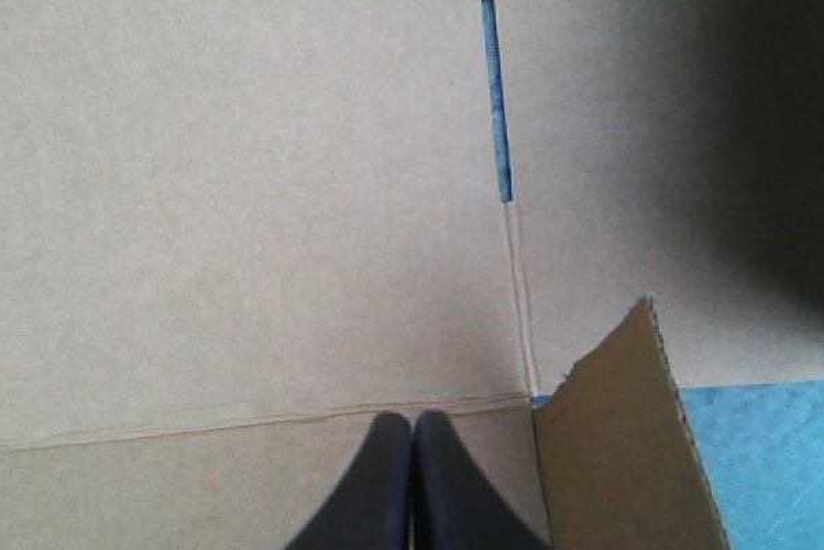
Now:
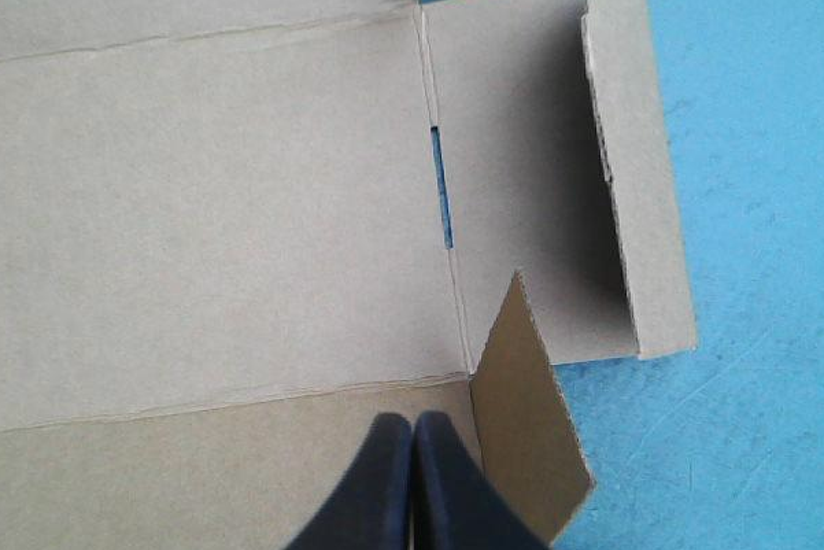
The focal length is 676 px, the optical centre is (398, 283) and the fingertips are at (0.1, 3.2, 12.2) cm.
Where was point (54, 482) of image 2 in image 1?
out of view
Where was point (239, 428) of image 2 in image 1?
[187, 470]
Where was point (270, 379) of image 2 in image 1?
[233, 395]
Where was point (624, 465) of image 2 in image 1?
[764, 534]
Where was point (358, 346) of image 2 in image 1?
[362, 350]
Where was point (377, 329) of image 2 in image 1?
[391, 326]
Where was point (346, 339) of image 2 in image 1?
[344, 339]
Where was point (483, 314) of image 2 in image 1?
[558, 307]
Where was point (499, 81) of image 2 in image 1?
out of view
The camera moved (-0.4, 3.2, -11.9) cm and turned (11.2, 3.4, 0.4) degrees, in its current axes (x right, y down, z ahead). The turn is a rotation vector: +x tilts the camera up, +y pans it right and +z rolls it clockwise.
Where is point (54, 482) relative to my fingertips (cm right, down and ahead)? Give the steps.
Same point in image 1: out of view, so can't triangulate
Depth by eye ≈ 31.7 cm
Right of the camera ≈ -16.0 cm
Down from the camera ≈ 9.2 cm
From the fingertips = (right, down, depth) − fingertips = (-16.0, 9.2, 31.7) − (0.1, 3.2, 12.2) = (-16.1, 6.0, 19.5) cm
Between the fingers? no
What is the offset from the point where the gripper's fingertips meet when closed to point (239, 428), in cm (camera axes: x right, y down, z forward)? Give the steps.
Same point in image 1: (187, 470)
Lens distortion: small
Without the rotation = (187, 470) rotated by (-11.2, -3.4, -0.4) degrees = (125, 630)
Parallax in y = 630 − 428 = 202 px
Pixels from centre = 630 − 283 = 347 px
Depth = (focal length × move down − pixels from centre × move ahead) ÷ parallax = (676 × 3.2 − 347 × (-11.9)) ÷ 202 = (2163.2 − (-4129.3)) ÷ 202 = 6292.5 ÷ 202 = 31.2 cm
Right of the camera = (x − centre x) × depth ÷ focal length = (239 − 398) × 31.2 ÷ 676 = -7.3 cm
Down from the camera = (y − centre y) × depth ÷ focal length = (428 − 283) × 31.2 ÷ 676 = 6.7 cm
From the fingertips = (right, down, depth) − fingertips = (-7.3, 6.7, 31.2) − (0.1, 3.2, 12.2) = (-7.4, 3.5, 19.0) cm
Between the fingers? no
